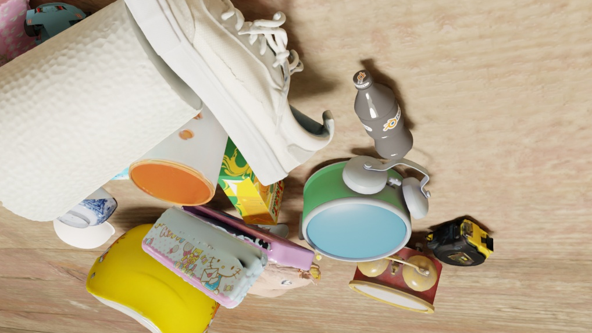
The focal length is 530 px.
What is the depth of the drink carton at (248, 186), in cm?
61.7
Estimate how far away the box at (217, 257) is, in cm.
66.2
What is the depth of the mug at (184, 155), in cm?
51.9
